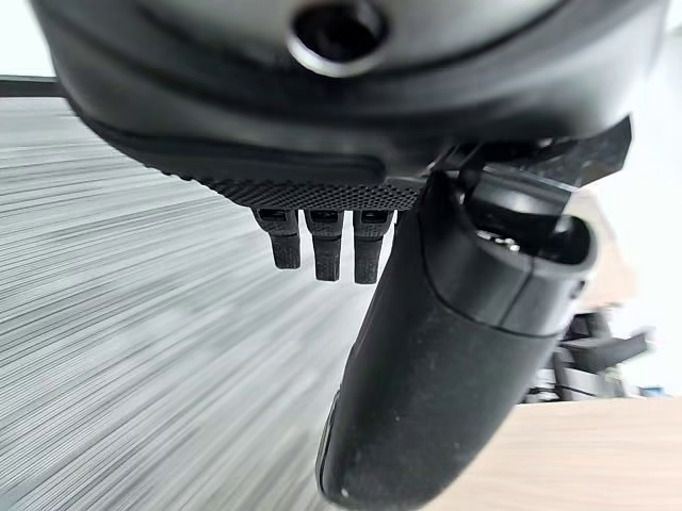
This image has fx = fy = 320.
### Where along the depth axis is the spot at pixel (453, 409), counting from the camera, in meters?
0.067 meters.

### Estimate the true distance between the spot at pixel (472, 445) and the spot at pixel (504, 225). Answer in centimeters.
4.9 centimeters.

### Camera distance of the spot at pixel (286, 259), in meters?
0.178 meters.

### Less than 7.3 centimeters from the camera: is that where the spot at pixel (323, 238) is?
No.

